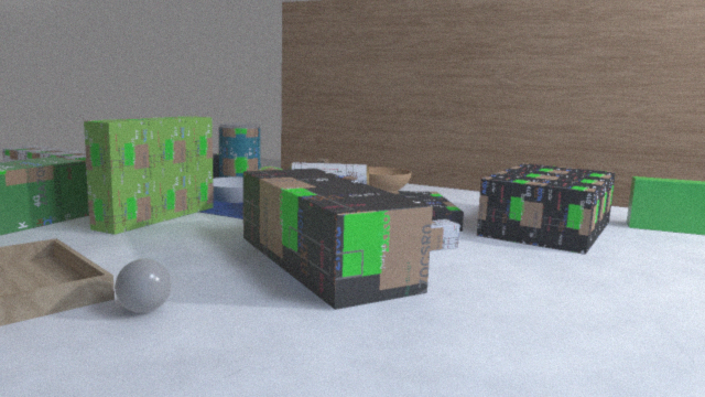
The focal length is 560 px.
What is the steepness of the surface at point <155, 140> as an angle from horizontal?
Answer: 90 degrees
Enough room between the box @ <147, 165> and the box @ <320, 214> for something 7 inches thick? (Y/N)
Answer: N
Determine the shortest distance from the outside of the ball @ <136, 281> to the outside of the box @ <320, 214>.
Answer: 5 inches
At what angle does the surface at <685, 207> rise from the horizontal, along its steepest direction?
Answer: 90 degrees
